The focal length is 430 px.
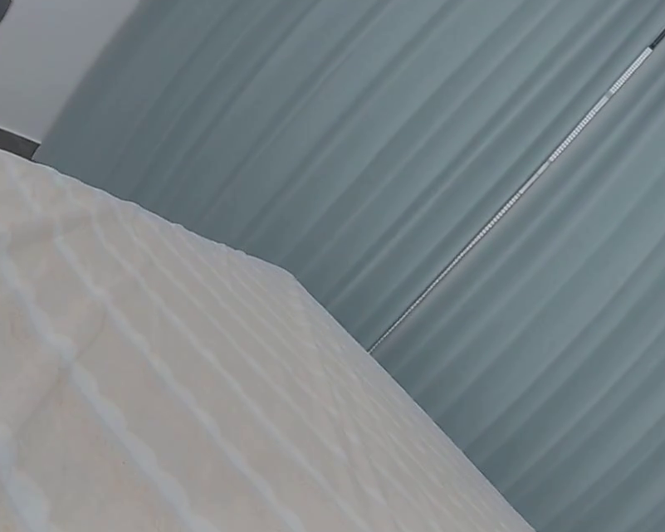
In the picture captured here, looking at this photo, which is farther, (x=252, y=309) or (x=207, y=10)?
(x=207, y=10)

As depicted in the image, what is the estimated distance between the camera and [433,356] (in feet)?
4.060

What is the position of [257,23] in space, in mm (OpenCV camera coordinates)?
(-253, -898, 1521)

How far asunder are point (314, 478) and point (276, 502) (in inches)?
2.80

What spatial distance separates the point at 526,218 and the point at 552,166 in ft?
0.595

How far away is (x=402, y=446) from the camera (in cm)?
59.3

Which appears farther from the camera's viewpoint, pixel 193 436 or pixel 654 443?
pixel 654 443

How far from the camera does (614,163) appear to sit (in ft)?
3.929

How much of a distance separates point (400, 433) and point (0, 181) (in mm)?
624

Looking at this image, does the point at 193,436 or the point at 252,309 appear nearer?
the point at 193,436

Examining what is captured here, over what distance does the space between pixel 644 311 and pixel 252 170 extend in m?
1.287

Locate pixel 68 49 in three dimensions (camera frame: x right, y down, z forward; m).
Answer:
(-1.051, -0.958, 1.572)

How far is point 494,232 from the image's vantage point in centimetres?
125.0

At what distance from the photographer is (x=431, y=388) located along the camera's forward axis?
1.226 metres

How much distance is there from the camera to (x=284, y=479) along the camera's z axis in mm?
281

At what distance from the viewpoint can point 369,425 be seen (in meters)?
0.554

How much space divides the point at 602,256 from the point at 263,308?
3.405 ft

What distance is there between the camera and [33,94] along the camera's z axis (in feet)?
5.184

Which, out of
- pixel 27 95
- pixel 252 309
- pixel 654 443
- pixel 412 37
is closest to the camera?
pixel 252 309

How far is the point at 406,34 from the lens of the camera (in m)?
1.384

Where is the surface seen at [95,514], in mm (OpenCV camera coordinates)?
(-100, 100, 143)

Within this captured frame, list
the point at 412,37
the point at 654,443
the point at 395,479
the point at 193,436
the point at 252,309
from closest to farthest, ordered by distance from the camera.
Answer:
the point at 193,436 < the point at 395,479 < the point at 252,309 < the point at 654,443 < the point at 412,37

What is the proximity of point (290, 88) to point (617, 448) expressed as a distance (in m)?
1.530
